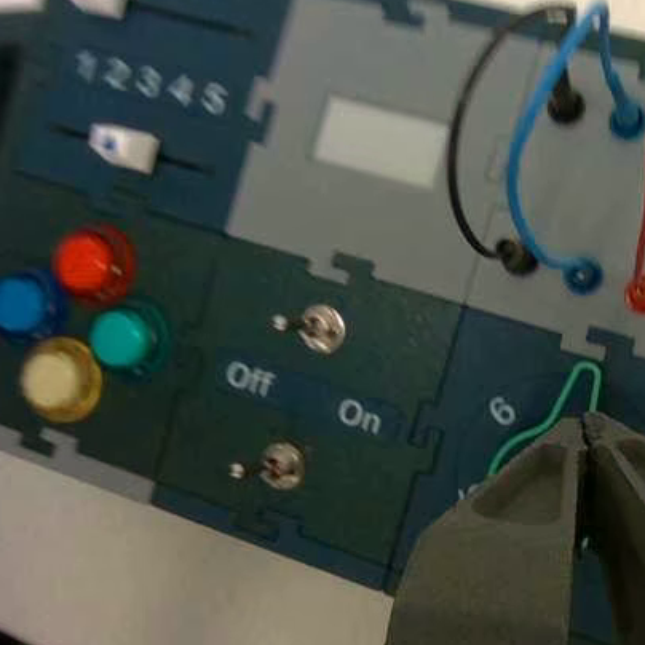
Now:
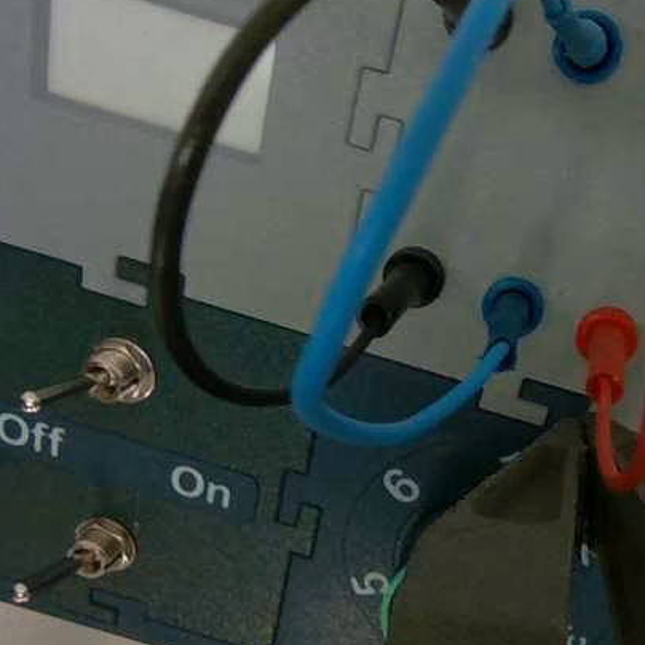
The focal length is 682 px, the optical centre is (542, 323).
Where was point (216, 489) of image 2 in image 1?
[370, 418]
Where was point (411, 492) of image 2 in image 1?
[508, 416]
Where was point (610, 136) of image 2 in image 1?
[643, 170]
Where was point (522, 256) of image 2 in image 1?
[589, 243]
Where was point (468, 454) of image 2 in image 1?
[550, 384]
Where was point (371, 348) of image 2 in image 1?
[491, 308]
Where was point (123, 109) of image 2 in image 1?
[355, 165]
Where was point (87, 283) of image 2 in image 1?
[313, 270]
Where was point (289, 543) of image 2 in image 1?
[416, 462]
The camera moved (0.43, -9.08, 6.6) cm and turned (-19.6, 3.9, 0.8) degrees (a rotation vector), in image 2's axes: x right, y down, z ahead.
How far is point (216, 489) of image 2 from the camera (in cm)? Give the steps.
Match in image 1: (370, 418)
Lens distortion: small
Without the rotation = (370, 418) rotated by (19.6, -3.9, -0.8) degrees = (317, 184)
Parallax in y = 184 - 489 = -305 px
Pixels from centre = 184 - 323 = -139 px
Depth = (focal length * move down - pixels from centre * move ahead) / parallax = (682 * (-9.08) - (-139) * 6.6) / (-305) = (-6192.56 - (-917.4)) / (-305) = -5275.16 / (-305) = 17.3 cm
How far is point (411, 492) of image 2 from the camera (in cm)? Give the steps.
Match in image 1: (508, 416)
Lens distortion: small
Without the rotation = (508, 416) rotated by (19.6, -3.9, -0.8) degrees = (460, 181)
Parallax in y = 181 - 492 = -311 px
Pixels from centre = 181 - 323 = -142 px
Depth = (focal length * move down - pixels from centre * move ahead) / parallax = (682 * (-9.08) - (-142) * 6.6) / (-311) = (-6192.56 - (-937.2)) / (-311) = -5255.36 / (-311) = 16.9 cm
